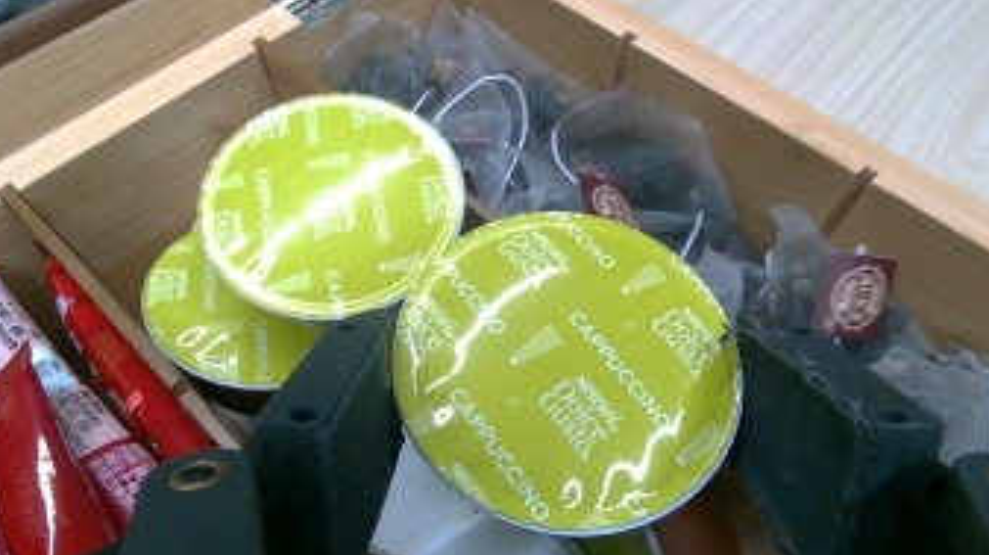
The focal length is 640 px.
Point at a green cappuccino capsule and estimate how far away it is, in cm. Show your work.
Location: (567, 371)
Edges: (436, 273), (708, 478)
Size in the image = √((708 − 436)² + (478 − 273)²) = 341 px
Physical size ≈ 4.7 cm
Distance = focal length × physical size ÷ size in the image = 640 × 4.7 ÷ 341 = 8.8 cm
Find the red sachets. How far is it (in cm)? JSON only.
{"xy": [24, 444], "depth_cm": 10.7}
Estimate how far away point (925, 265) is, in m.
0.149
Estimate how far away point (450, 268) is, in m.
0.096
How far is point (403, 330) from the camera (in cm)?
9.2
